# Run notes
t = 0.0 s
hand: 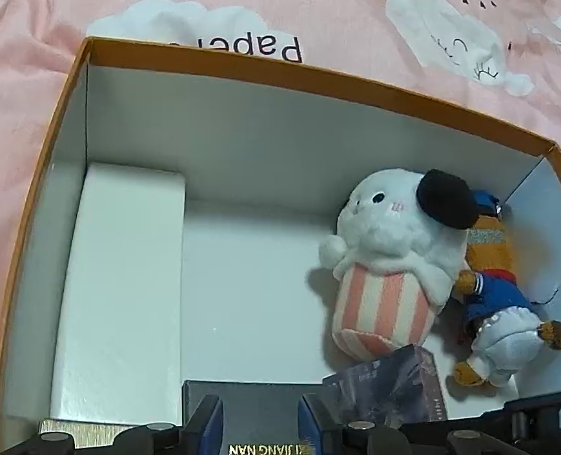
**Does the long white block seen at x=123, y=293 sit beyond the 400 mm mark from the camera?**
No

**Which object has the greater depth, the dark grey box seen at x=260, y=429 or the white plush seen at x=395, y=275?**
The white plush is further.

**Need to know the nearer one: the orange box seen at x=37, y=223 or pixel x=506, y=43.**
I'd say the orange box seen at x=37, y=223.

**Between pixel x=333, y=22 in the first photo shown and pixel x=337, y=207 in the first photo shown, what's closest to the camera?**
Pixel x=337, y=207 in the first photo shown is in front.

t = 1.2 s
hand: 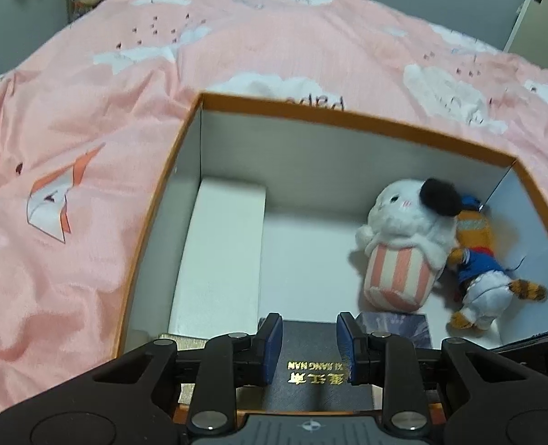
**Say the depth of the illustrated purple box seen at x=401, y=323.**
Maybe 232 mm.

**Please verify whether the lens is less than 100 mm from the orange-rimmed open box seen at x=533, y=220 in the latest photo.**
No

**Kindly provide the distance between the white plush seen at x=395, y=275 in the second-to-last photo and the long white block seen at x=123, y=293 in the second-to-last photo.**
136 mm

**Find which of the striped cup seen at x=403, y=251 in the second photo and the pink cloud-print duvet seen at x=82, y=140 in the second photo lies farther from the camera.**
The pink cloud-print duvet is further.

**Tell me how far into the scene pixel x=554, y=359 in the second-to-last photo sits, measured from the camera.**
The depth is 262 mm.

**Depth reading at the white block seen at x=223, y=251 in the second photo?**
That's 249 mm.

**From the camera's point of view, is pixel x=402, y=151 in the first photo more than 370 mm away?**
No

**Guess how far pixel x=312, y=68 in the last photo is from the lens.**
Close to 382 mm.

